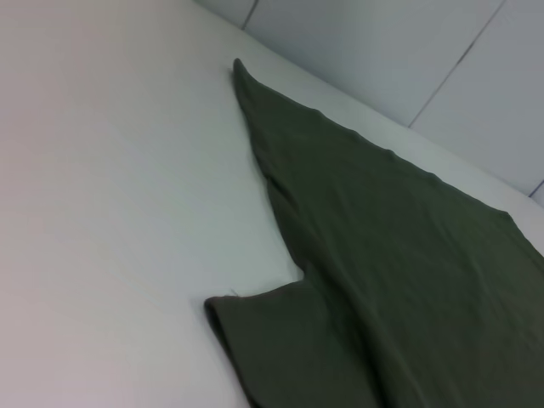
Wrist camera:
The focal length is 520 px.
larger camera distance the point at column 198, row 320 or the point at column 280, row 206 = point at column 280, row 206
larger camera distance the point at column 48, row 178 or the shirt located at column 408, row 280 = shirt located at column 408, row 280
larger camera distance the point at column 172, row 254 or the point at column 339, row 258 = point at column 339, row 258
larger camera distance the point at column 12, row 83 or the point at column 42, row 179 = point at column 12, row 83
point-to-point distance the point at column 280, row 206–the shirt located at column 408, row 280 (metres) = 0.12
